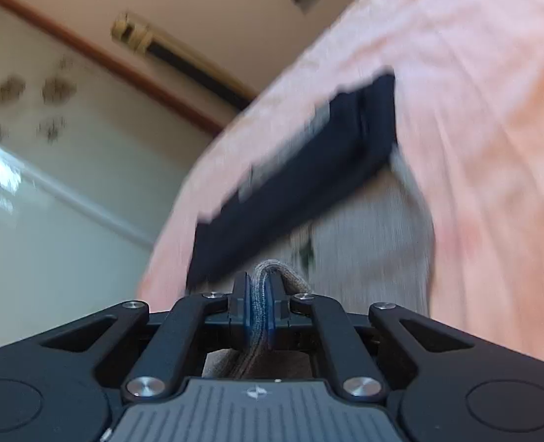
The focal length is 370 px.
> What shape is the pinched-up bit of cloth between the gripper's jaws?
It is a narrow, upright fold with a rounded top.
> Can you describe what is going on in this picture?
A black gripper at the bottom of the view is holding a bit of grey cloth. More grey cloth and a dark navy piece lie on a pale pink surface, and the background at the upper left is blurry.
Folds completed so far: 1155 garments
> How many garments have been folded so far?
1155 garments
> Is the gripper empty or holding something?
It is holding a piece of cloth.
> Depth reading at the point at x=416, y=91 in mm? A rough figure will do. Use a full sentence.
The depth of the point at x=416, y=91 is 321 millimeters.
